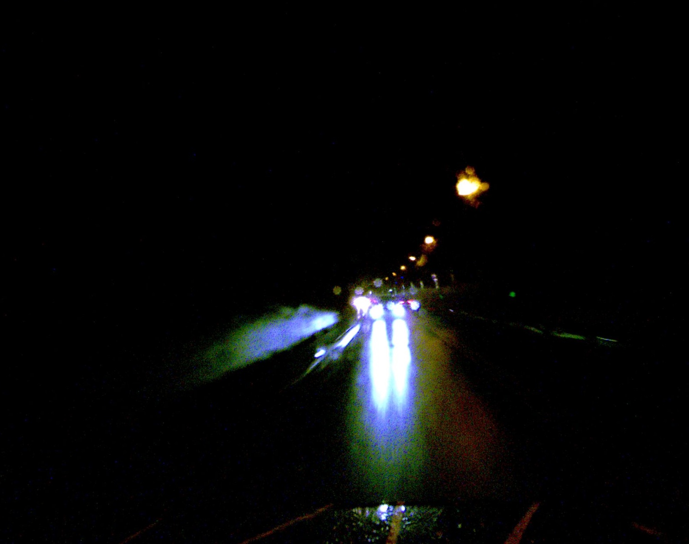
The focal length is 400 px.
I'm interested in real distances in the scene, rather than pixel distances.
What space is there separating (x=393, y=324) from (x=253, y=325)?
63.1 ft

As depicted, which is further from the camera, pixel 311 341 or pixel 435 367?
pixel 311 341

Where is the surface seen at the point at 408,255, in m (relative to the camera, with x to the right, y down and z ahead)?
(5.21, -1.36, 32.78)

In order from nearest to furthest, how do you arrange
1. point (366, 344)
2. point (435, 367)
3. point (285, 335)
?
point (435, 367) < point (285, 335) < point (366, 344)

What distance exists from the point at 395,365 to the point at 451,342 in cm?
458

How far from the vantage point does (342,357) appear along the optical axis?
37.2 ft

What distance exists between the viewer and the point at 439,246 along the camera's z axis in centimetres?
2665

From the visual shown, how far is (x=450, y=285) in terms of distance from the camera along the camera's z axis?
4216 cm

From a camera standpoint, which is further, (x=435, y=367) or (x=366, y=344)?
(x=366, y=344)

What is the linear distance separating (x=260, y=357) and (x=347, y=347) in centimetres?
425

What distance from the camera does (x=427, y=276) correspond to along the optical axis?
2166 inches

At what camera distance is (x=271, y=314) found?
35.9 ft

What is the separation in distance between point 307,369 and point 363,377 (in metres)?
1.37

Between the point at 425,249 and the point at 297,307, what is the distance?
16408mm

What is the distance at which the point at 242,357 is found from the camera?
8663mm

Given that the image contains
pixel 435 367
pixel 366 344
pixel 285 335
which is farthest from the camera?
pixel 366 344

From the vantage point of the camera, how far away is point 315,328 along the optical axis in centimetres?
1574

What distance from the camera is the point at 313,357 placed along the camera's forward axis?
1050cm

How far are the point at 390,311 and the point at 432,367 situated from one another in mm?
18799

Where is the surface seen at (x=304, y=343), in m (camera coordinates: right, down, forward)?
(-1.35, 2.43, 13.83)

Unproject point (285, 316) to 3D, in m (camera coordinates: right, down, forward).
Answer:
(-1.75, 1.32, 12.31)

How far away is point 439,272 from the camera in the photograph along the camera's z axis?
4661cm
